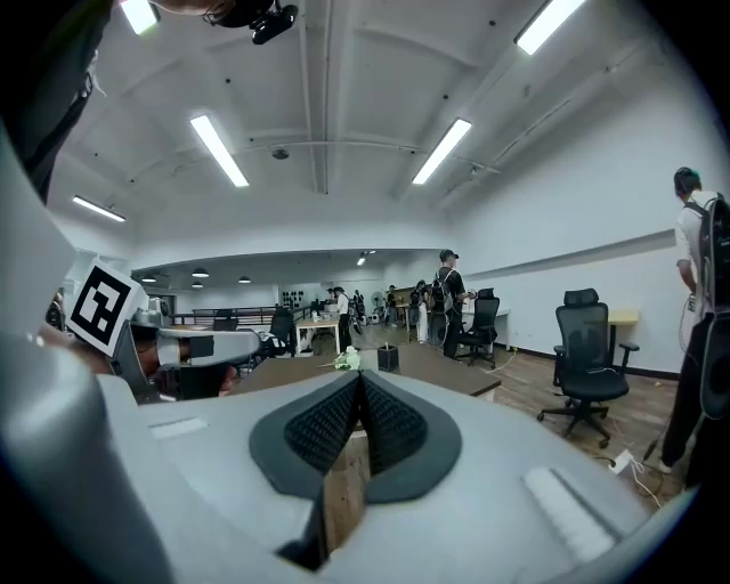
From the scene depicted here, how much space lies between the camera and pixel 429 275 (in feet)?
17.861

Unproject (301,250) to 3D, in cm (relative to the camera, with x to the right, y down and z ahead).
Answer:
(-116.6, -70.7, 323.2)

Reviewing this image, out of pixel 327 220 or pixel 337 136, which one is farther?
pixel 327 220

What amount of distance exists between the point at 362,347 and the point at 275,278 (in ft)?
11.409

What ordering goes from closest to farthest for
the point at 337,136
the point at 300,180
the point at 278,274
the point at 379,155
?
the point at 337,136
the point at 379,155
the point at 300,180
the point at 278,274

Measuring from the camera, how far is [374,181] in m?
3.232

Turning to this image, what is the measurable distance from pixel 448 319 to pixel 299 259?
4.666 meters

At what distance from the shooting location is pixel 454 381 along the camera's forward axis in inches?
28.66

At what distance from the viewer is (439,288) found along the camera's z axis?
2.120 meters

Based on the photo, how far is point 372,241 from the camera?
3491mm

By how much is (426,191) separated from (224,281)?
6.308m

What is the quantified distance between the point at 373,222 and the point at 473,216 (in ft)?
6.896

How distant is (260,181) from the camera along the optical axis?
9.735 ft

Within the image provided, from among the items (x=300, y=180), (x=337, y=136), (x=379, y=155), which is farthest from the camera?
(x=300, y=180)

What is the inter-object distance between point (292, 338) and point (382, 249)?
2566 millimetres

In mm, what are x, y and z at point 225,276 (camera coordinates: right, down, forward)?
(-4383, -321, 4721)

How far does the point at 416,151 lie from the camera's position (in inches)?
77.91

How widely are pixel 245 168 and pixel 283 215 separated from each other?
1.184 m

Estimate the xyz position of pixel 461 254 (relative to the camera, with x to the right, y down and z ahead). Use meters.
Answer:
(2.257, -0.716, 3.557)

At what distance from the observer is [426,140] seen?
2.129 metres

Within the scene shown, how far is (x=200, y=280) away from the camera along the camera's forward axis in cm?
458.4

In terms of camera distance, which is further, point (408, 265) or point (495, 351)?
point (408, 265)
